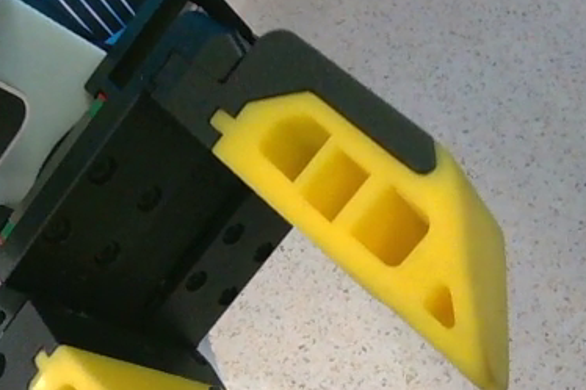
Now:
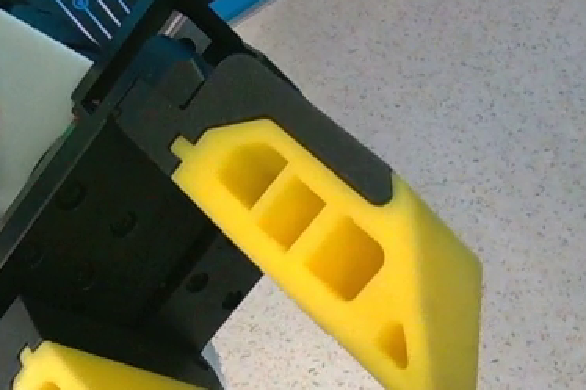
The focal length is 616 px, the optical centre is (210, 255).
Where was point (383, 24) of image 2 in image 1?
out of view
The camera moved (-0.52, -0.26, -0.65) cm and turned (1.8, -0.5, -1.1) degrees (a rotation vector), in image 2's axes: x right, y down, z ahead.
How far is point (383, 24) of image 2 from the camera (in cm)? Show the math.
In image 1: out of view, so can't triangulate
Depth ≈ 58.4 cm
